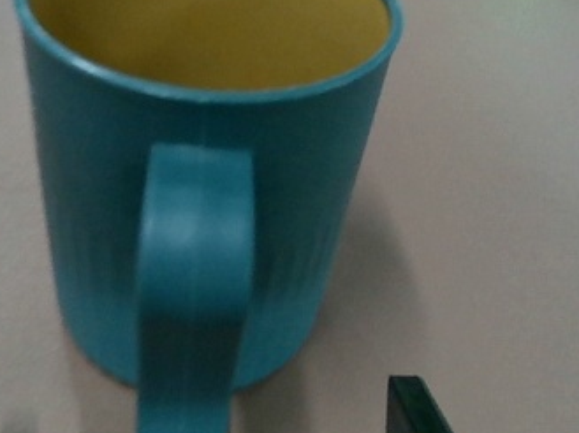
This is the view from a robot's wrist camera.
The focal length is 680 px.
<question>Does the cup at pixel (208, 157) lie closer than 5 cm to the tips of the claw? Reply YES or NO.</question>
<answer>NO.</answer>
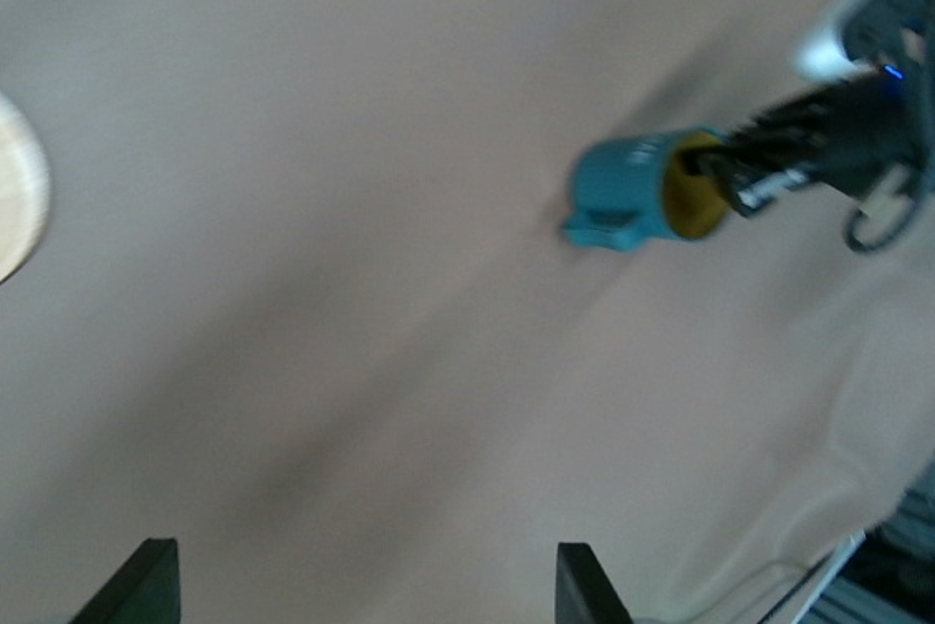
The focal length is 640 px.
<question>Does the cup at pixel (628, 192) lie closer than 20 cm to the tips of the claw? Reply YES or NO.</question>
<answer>NO.</answer>
